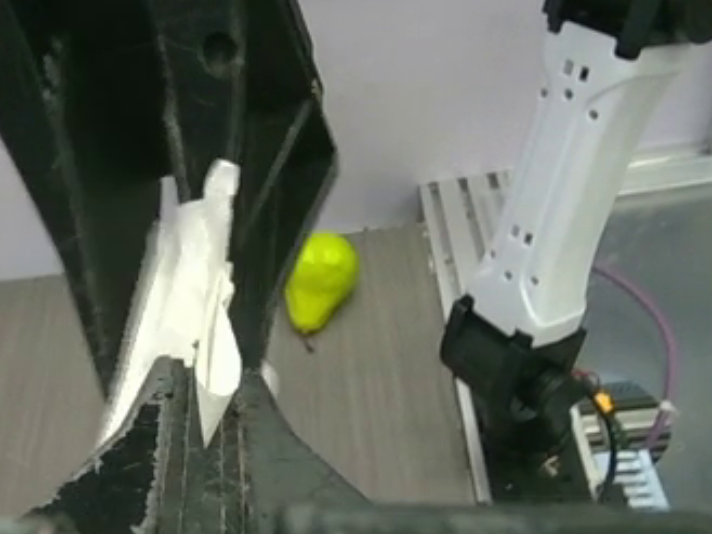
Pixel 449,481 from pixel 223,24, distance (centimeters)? approx. 54.4 cm
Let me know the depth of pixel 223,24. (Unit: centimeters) approx. 17.6 cm
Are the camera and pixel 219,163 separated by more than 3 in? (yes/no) yes
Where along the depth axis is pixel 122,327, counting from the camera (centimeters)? approx. 19.6 cm
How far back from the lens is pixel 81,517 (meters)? approx. 0.078 m
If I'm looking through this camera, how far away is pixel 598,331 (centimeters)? approx. 75.2 cm
